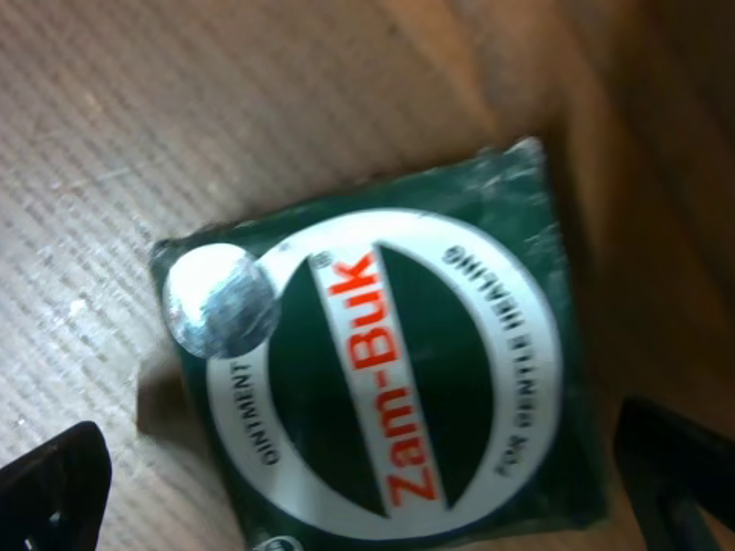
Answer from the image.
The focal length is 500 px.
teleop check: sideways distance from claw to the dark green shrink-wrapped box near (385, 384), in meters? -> 0.006 right
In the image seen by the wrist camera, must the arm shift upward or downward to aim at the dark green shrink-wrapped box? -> up
